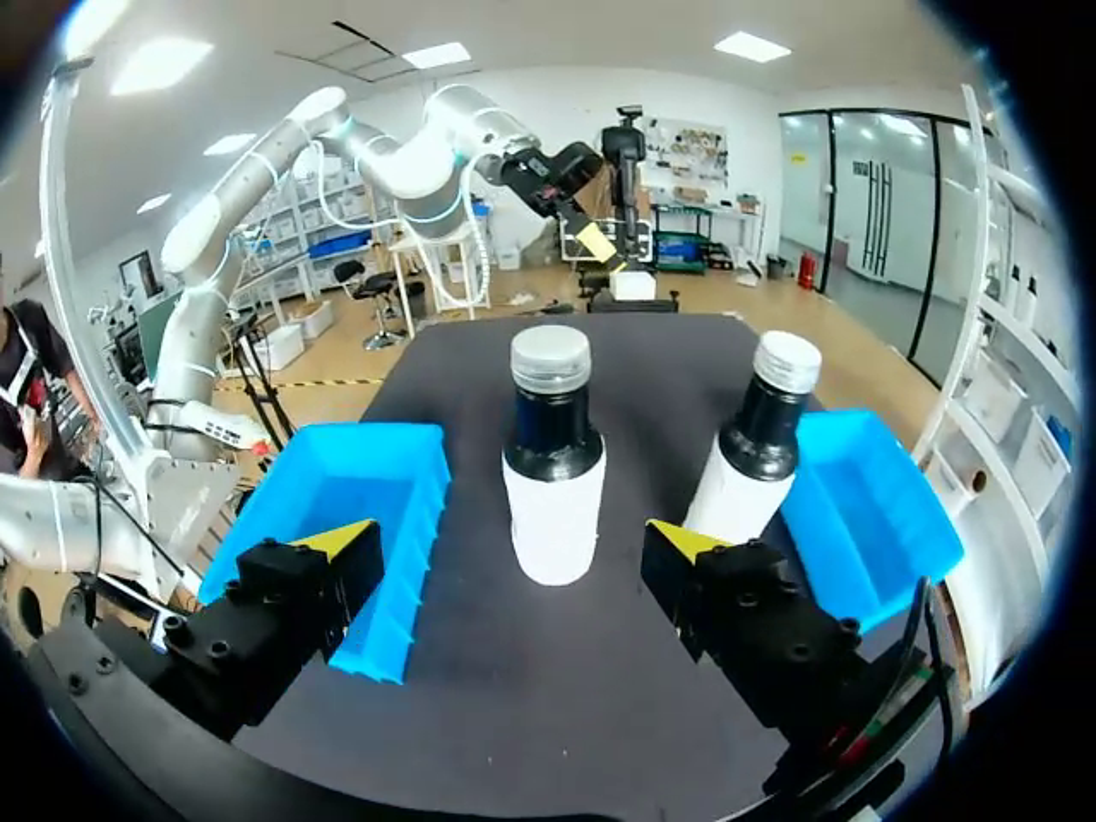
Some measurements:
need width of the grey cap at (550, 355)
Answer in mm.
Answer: roughly 39 millimeters
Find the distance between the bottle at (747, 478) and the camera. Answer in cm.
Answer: roughly 18.7 centimeters
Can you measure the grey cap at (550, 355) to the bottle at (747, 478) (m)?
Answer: roughly 0.141 meters
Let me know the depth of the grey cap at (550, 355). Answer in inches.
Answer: roughly 6.7 inches
